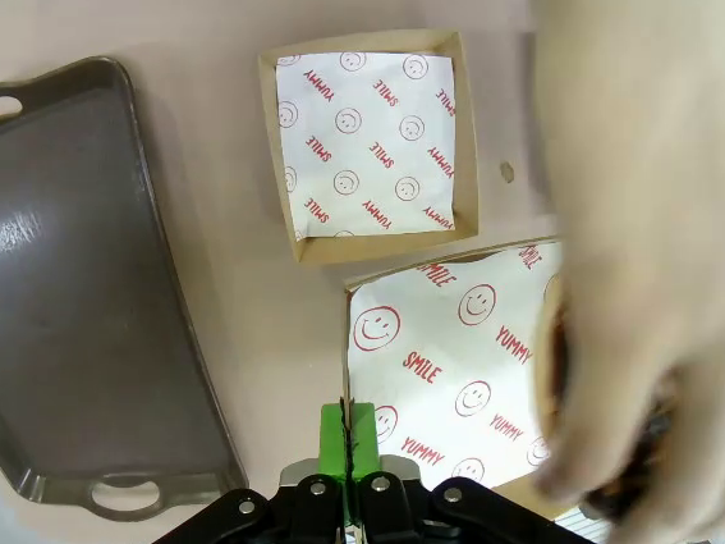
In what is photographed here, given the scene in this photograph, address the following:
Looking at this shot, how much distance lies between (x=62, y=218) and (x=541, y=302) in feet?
1.088

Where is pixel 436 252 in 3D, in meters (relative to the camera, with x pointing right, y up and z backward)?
(0.056, 0.015, -0.347)

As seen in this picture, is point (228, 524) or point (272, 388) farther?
point (272, 388)

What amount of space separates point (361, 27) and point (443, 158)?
0.109m

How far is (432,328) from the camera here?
14.8cm

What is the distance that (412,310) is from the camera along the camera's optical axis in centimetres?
14.5

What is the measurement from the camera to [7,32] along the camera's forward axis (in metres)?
0.246

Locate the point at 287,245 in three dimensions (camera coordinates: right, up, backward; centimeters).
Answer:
(-5.5, 2.0, -33.4)

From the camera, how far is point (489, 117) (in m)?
0.319

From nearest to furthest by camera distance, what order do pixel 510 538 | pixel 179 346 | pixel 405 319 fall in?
pixel 510 538, pixel 405 319, pixel 179 346

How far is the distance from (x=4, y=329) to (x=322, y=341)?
29.1 centimetres

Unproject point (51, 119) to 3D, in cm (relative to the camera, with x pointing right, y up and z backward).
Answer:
(-22.9, 11.6, -27.6)

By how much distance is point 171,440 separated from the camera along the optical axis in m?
0.380

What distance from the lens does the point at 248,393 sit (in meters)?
0.372

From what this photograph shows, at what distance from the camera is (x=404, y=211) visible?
1.098 ft

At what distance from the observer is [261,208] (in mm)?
322

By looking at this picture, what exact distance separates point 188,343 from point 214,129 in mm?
167

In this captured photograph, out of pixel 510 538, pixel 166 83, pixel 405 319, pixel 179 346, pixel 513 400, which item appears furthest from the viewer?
pixel 179 346

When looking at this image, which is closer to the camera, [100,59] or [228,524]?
[228,524]

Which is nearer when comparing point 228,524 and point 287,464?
point 228,524

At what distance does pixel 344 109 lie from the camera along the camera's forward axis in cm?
30.5

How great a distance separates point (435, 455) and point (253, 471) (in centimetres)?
29.7

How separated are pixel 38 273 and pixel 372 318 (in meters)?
0.317
